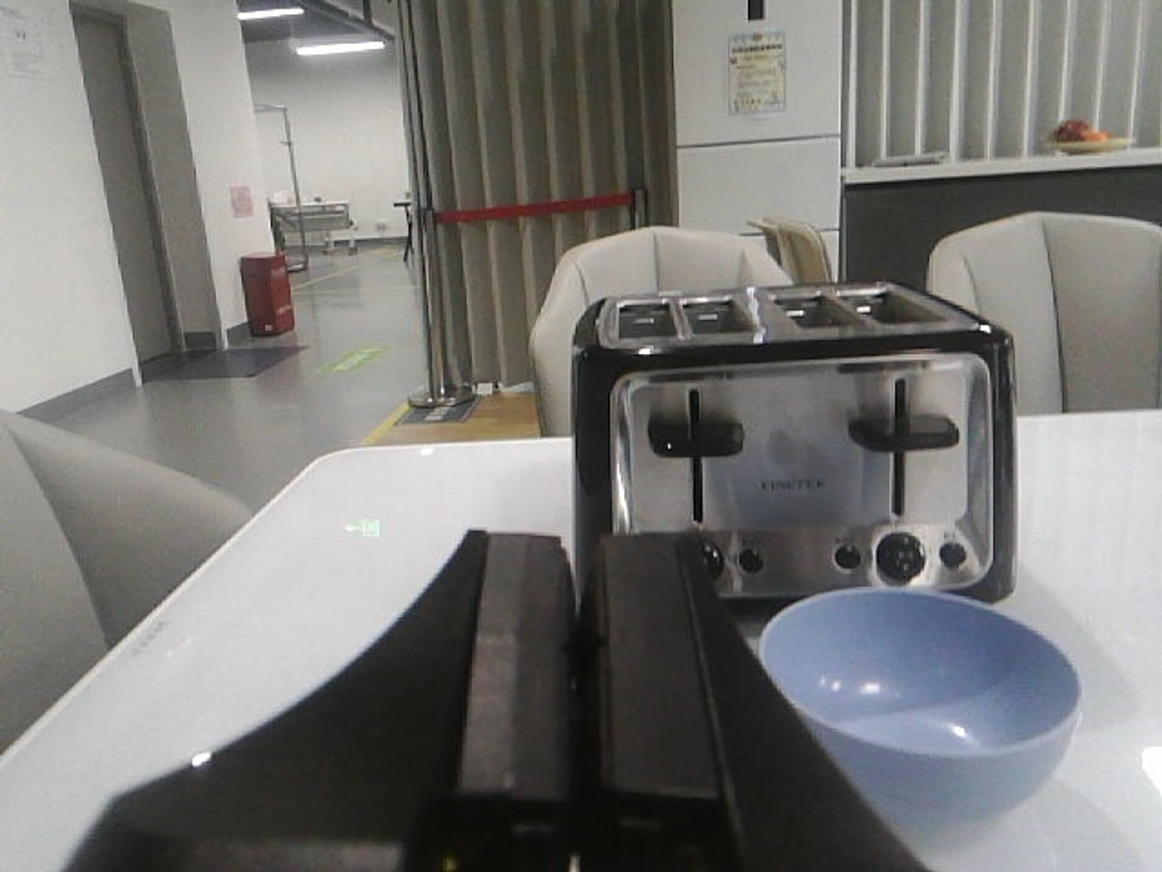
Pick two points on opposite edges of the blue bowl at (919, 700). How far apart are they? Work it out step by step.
Actual span ≈ 12.9 cm
Edges: (854, 591), (1025, 799)
Span in the image = √((1025 - 854)² + (799 - 591)²) = 269 px
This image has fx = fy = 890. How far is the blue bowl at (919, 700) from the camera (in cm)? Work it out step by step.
Depth = focal length · actual span / span in the image = 890 · 12.9 / 269 = 42.7 cm
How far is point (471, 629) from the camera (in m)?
0.09
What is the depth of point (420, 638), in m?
0.09
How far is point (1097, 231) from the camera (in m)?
1.38
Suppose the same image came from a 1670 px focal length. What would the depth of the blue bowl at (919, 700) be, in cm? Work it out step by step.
Depth = focal length · actual span / span in the image = 1670 · 12.9 / 269 = 80.1 cm
